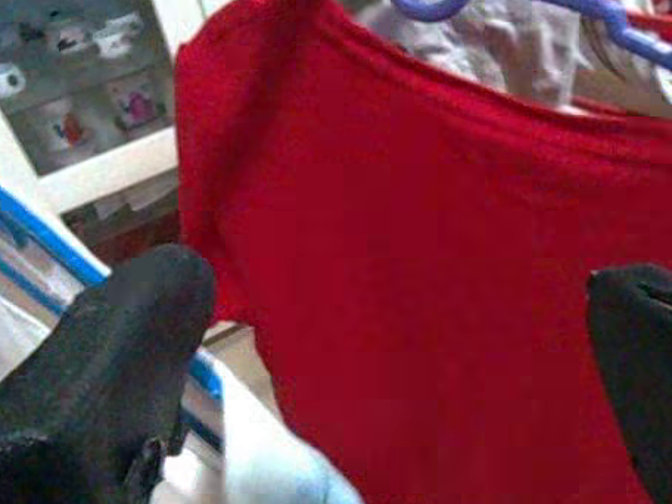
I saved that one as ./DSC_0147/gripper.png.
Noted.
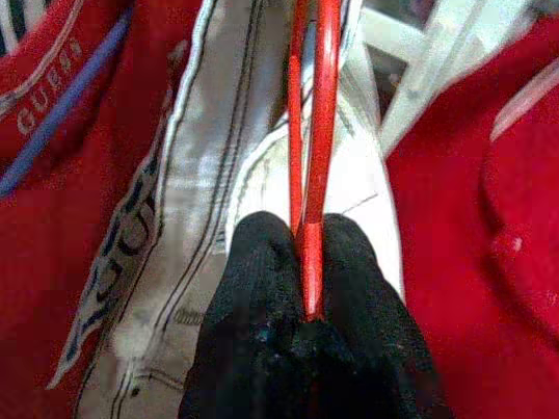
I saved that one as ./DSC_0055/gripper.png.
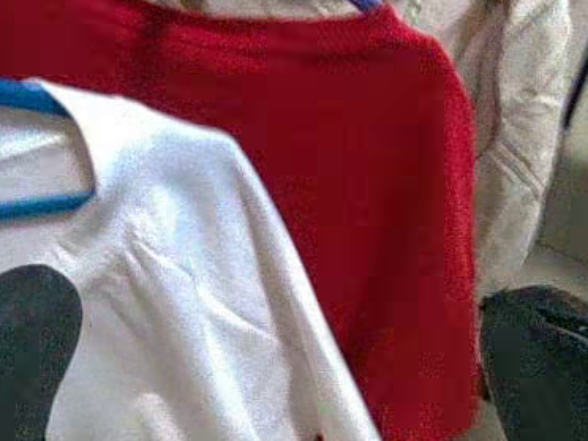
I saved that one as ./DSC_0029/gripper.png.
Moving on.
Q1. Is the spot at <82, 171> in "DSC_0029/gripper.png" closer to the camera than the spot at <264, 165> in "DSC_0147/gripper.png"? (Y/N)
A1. Y

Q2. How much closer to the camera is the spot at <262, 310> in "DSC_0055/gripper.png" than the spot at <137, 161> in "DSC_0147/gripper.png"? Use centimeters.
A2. 82.8 cm

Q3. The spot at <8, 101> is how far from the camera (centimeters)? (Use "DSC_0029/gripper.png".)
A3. 18.7 cm

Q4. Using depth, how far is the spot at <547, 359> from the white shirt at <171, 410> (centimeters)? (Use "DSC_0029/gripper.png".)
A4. 26.3 cm

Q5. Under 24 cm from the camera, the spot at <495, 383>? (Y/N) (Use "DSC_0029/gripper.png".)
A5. Y

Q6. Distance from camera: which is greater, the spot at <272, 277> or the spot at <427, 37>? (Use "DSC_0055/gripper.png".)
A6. the spot at <427, 37>

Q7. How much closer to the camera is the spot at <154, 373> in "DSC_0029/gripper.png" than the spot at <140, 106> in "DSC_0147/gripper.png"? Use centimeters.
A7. 69.9 cm

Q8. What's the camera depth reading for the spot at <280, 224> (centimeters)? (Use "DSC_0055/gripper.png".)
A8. 8.6 cm

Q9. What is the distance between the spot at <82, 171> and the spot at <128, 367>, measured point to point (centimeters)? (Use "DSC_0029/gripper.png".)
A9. 12.0 cm

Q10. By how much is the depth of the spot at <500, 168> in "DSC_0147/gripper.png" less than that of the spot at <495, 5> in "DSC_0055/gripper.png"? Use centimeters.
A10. 42.1 cm

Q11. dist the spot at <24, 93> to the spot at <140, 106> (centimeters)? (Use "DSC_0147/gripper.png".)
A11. 20.6 cm

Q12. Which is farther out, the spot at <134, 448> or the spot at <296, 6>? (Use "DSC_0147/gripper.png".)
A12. the spot at <296, 6>

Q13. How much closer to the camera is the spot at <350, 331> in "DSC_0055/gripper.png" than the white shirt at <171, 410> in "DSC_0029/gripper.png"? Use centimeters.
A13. 25.3 cm

